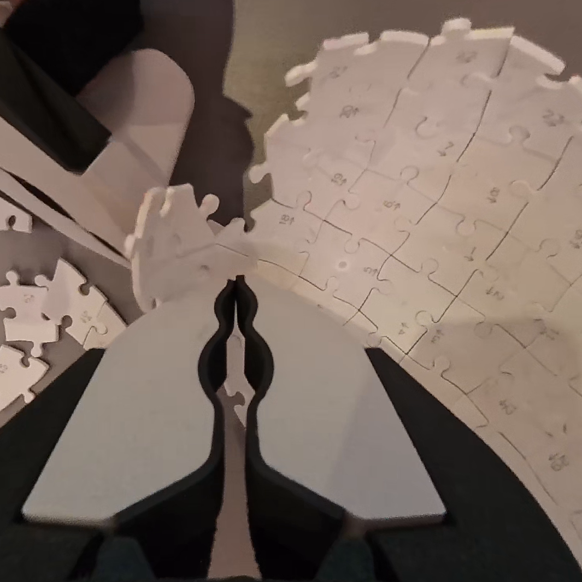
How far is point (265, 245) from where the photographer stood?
0.523ft

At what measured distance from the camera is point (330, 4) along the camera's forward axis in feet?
0.55

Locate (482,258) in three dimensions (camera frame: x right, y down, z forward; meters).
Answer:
(0.055, -0.009, 0.141)

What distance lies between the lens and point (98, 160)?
0.354ft

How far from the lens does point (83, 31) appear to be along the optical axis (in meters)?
0.10

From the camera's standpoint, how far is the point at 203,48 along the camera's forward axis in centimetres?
17.4

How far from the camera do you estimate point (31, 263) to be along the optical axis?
19.4 cm

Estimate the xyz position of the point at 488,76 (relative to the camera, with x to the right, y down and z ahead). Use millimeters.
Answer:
(43, -48, 108)

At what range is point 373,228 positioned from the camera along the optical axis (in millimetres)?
150

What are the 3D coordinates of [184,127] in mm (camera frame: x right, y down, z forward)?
(-34, -50, 135)

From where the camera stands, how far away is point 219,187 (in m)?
0.18

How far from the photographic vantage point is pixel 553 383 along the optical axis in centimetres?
13.1
